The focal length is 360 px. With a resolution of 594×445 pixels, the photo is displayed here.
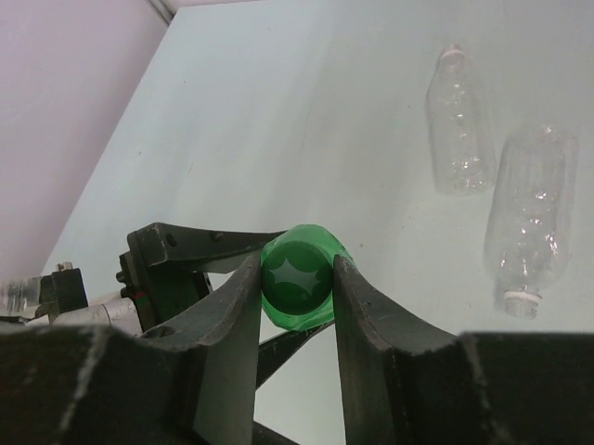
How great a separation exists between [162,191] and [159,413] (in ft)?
2.104

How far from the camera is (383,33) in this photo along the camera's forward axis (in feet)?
1.931

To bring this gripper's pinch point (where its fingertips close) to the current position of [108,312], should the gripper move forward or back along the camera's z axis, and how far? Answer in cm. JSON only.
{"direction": "back", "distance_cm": 2.9}

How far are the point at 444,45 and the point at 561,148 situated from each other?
23.2 cm

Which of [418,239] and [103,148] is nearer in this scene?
[418,239]

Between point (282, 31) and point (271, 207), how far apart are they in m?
0.364

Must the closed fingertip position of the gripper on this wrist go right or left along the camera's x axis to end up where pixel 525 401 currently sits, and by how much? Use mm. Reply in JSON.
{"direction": "right", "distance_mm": 20}

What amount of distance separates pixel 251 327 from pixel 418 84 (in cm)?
51.6

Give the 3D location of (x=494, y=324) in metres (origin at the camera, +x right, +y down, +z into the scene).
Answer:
(0.208, 0.108, 0.388)

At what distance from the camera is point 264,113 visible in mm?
623

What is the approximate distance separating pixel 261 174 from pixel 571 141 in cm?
41.2

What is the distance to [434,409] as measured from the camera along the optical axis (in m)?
0.047

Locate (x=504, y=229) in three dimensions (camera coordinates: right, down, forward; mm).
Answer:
(235, 6, 416)

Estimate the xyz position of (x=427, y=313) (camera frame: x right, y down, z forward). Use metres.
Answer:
(0.145, 0.103, 0.416)

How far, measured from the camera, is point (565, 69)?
458 millimetres

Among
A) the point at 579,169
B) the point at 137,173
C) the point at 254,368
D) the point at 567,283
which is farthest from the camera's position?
the point at 137,173

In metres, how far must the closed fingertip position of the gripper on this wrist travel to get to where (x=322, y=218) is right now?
0.360

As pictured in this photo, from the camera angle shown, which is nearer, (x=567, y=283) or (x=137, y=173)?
(x=567, y=283)

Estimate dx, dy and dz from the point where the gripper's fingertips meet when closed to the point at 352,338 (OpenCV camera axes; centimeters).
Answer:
(1.5, 1.3, -5.4)

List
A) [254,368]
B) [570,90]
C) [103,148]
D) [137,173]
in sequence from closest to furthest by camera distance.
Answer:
[254,368] → [570,90] → [137,173] → [103,148]

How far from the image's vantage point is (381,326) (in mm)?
79

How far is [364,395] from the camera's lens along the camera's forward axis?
79mm

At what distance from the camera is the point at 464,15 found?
1.786 feet

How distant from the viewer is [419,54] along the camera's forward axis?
54.9 cm

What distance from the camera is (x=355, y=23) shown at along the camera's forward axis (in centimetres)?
62.0

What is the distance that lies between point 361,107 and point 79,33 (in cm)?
59.3

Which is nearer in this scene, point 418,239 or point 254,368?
point 254,368
